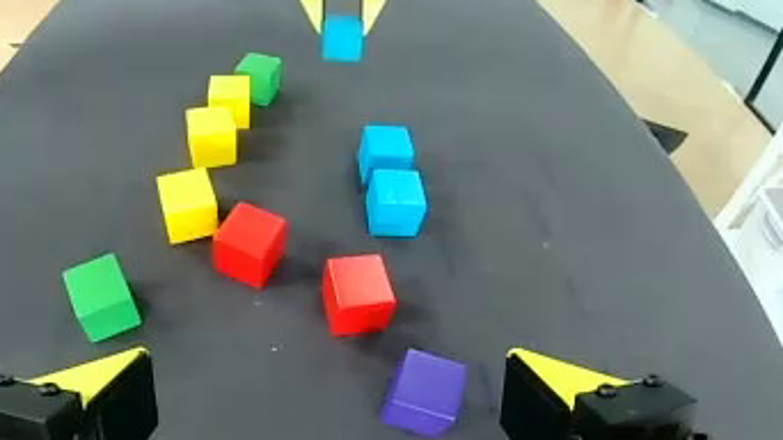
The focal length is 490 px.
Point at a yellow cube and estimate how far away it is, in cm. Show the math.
Position in the image: (186, 193)
Edges: (182, 173), (195, 238)
Size in the image = √((195 - 182)² + (238 - 173)²) = 66 px
True size ≈ 3.9 cm
Distance = focal length × true size / size in the image = 490 × 3.9 / 66 = 29.0 cm
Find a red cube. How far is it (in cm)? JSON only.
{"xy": [360, 301], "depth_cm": 23.2}
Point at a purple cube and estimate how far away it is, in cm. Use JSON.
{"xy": [426, 397], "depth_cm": 19.8}
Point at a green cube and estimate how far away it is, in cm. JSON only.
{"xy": [106, 308], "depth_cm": 20.6}
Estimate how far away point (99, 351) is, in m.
0.217
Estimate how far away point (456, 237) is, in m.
0.311
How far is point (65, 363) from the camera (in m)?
0.208
